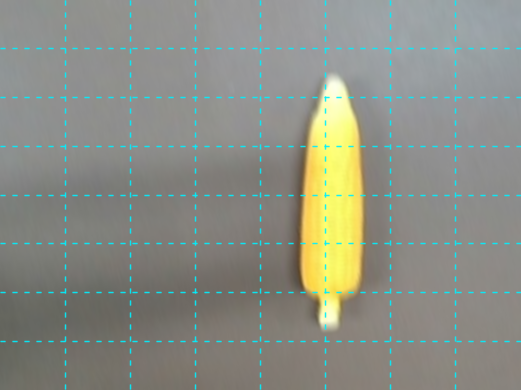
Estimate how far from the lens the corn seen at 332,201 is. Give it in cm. 50.8 centimeters
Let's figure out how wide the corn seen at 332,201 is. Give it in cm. 5.1 centimeters
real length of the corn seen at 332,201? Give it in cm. 21.2 centimeters
